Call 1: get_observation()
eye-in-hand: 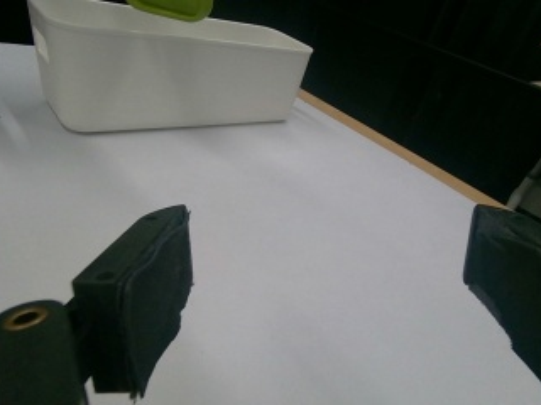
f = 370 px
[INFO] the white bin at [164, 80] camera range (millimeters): 350
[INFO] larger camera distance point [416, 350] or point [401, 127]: point [401, 127]
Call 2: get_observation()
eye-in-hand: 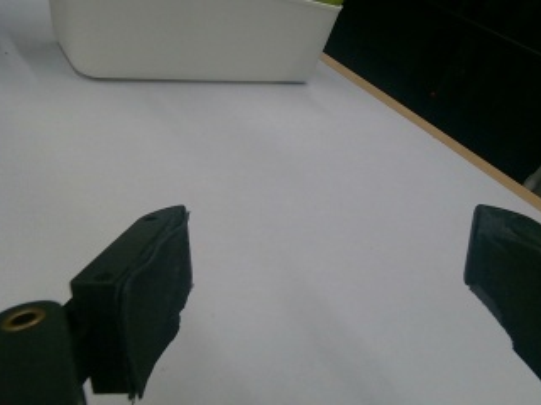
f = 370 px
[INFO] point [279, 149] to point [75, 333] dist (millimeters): 269
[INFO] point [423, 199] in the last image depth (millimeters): 321
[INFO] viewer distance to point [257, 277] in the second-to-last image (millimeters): 243
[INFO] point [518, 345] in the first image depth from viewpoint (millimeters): 79
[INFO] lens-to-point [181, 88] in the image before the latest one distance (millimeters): 366
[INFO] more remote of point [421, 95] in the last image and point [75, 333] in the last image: point [421, 95] in the last image
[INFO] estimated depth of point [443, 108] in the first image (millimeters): 1639
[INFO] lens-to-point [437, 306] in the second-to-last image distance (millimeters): 256
